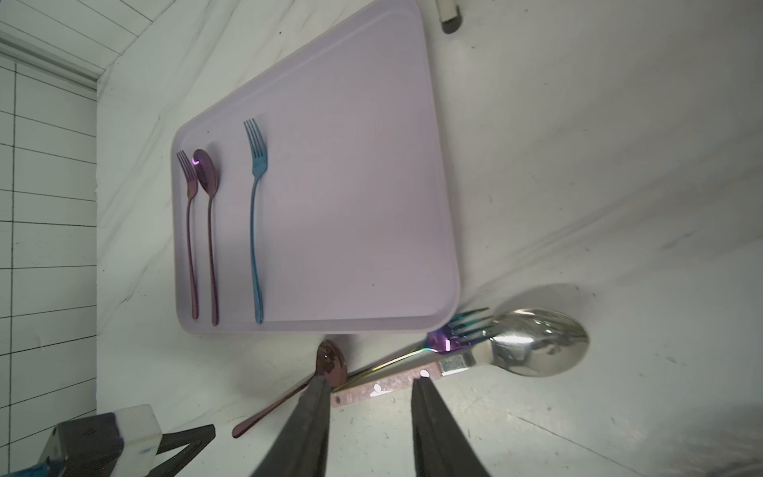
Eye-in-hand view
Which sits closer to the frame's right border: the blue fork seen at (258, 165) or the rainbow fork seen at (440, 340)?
The rainbow fork.
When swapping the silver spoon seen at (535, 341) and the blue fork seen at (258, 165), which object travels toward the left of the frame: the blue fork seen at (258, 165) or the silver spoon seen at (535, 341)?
The silver spoon.
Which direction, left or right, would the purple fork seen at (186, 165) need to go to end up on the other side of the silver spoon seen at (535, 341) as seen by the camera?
Right.
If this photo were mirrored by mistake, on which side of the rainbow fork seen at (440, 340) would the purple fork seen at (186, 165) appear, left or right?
Right.
